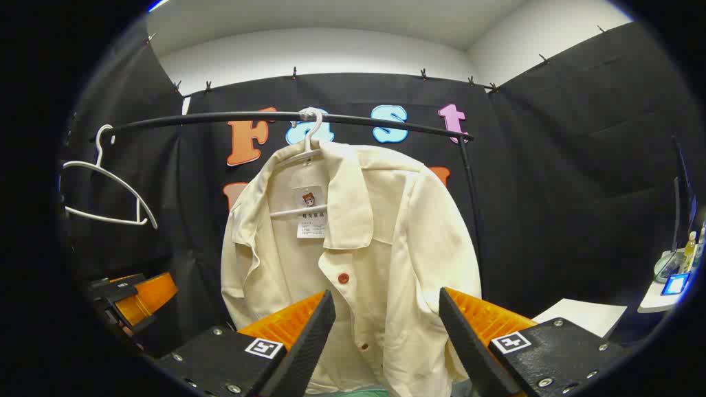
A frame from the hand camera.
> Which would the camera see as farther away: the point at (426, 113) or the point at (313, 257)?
the point at (426, 113)
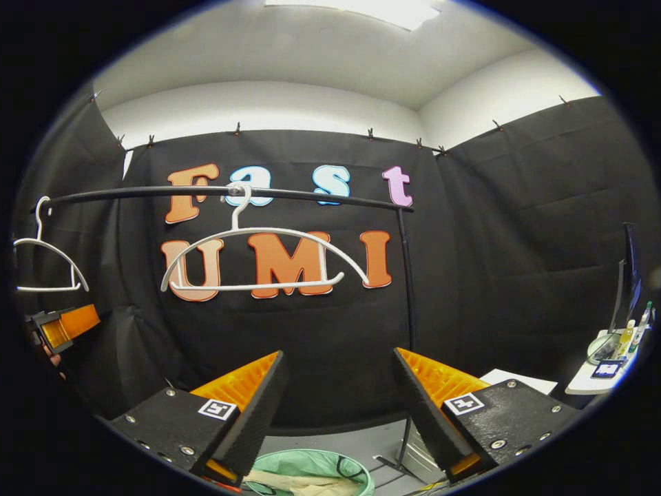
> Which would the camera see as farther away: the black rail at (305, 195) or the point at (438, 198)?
the point at (438, 198)
